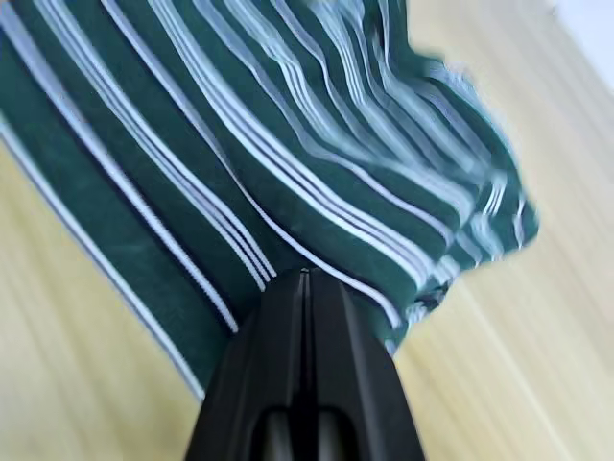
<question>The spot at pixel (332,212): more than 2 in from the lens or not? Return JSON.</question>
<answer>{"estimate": true}</answer>
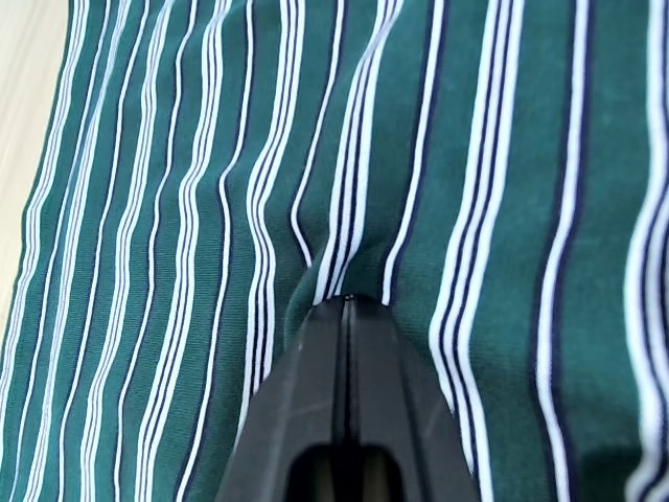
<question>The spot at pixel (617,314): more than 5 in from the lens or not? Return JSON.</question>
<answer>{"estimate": false}</answer>
